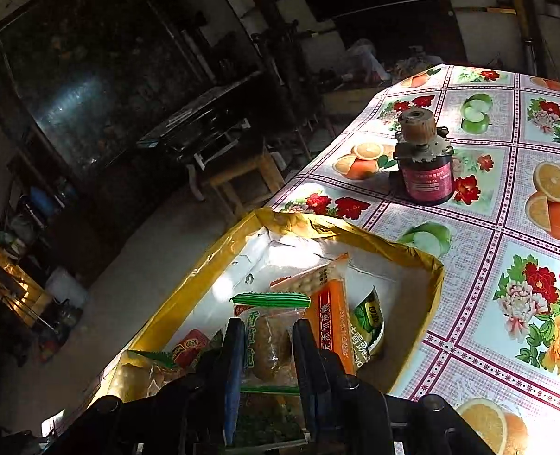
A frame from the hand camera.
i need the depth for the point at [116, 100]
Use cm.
237.0 cm
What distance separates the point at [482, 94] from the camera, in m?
0.300 m
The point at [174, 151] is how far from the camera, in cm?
147.4 cm
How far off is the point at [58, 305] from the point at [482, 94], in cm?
306.1 cm
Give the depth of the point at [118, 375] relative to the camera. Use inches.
7.6 in
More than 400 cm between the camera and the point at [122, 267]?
no
